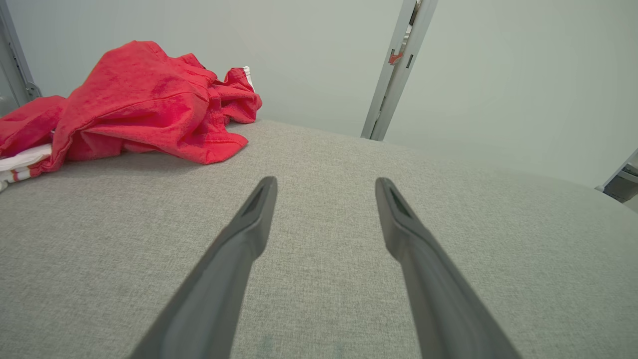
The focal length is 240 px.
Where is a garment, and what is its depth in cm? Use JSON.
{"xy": [151, 103], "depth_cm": 24.5}
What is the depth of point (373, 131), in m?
0.763
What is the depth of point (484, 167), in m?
0.465
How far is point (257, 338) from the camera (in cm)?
16.0
